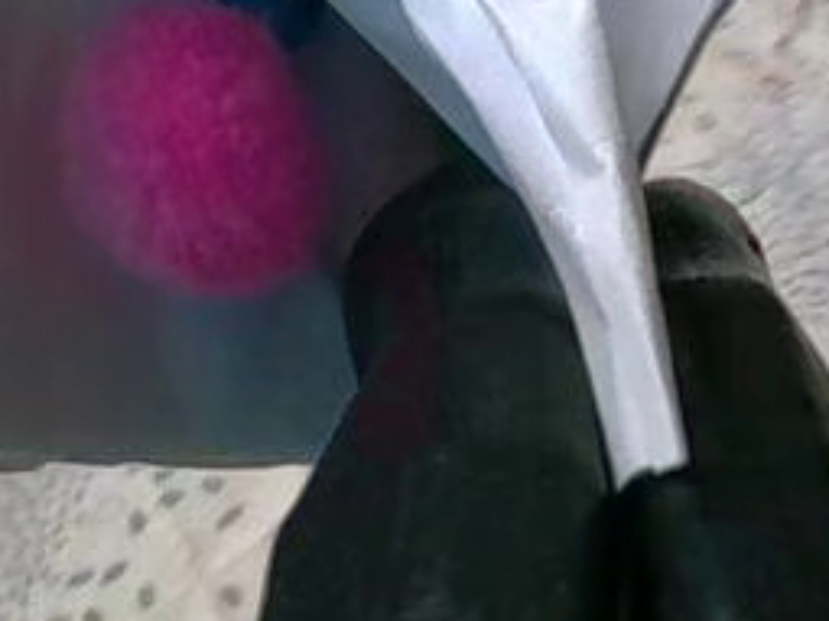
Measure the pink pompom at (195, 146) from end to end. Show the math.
Physical span: about 2.2 cm
Endpoints: (195, 1), (195, 290)
Span in pixels = 290 - 1 = 289 px
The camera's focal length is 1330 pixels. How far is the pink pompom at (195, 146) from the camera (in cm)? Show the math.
Depth = focal length * physical span / span in pixels = 1330 * 2.2 / 289 = 10.1 cm
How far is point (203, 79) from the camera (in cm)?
9.8
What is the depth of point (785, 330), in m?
0.070
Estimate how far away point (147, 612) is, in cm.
34.6
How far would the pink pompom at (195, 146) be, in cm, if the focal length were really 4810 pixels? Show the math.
Depth = focal length * physical span / span in pixels = 4810 * 2.2 / 289 = 36.6 cm
